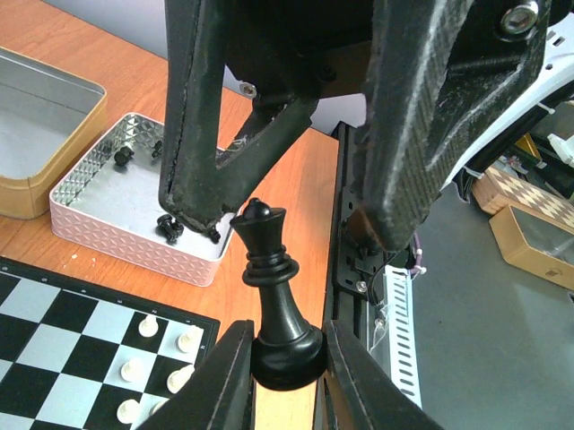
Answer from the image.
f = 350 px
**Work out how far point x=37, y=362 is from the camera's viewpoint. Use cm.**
26 centimetres

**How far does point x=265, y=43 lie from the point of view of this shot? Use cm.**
11 centimetres

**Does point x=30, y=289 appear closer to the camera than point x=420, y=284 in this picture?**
yes

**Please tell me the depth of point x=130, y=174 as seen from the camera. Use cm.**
43 centimetres

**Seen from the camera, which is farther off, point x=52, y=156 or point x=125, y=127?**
point x=125, y=127

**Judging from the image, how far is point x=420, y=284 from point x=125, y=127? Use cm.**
46 centimetres

